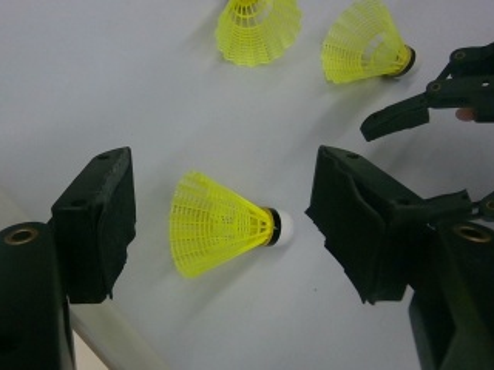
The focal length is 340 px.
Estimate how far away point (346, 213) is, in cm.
8.9
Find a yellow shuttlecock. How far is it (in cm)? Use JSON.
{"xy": [258, 26], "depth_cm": 28.4}
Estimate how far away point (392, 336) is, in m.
0.238
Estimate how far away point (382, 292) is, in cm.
8.0
